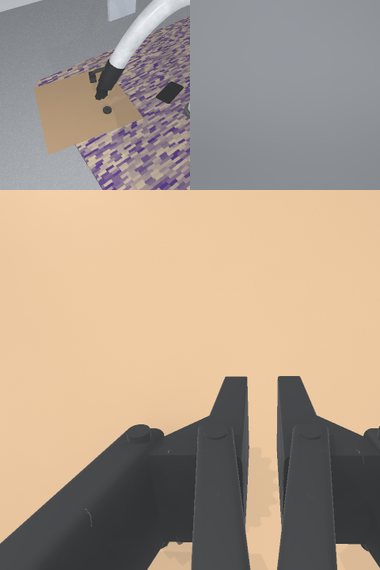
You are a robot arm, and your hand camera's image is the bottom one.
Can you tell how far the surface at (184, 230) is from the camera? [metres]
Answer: The depth is 0.161 metres.
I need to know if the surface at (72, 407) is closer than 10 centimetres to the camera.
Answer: no
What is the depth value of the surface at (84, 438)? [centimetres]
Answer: Close to 16.9 centimetres.
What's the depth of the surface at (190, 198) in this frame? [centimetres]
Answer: It's about 16.0 centimetres away.
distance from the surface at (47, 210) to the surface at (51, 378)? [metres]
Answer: About 0.070 metres, straight-line.
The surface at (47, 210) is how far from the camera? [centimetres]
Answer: Looks like 17.2 centimetres.
